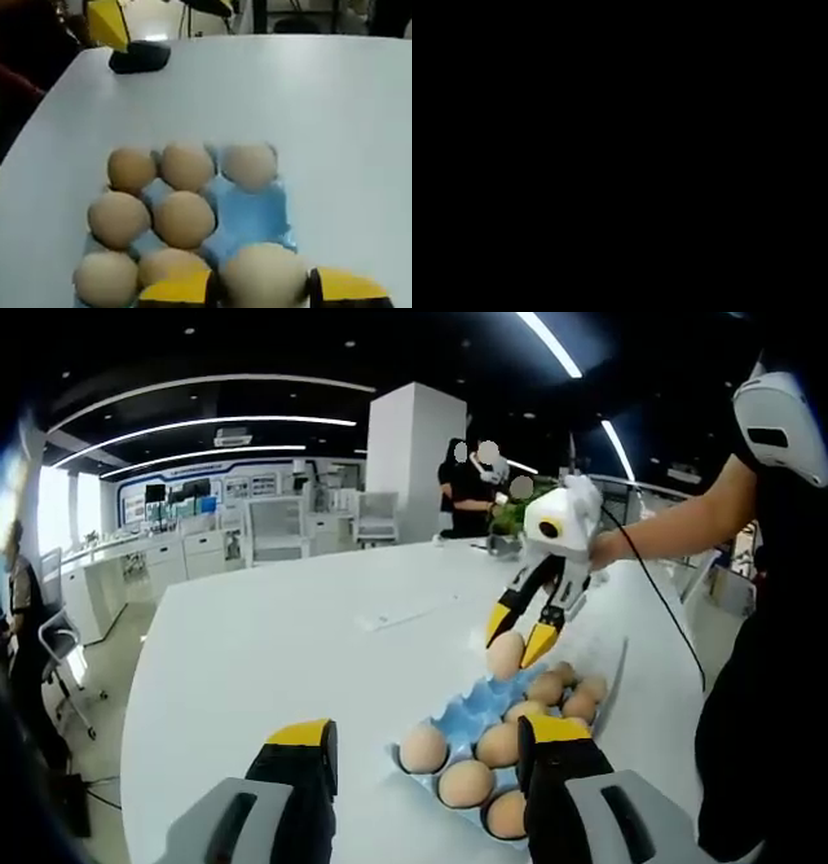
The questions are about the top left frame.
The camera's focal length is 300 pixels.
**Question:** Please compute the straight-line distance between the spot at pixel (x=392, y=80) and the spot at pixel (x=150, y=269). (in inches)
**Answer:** 15.1 in

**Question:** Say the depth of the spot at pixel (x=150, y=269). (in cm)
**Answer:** 16.2 cm

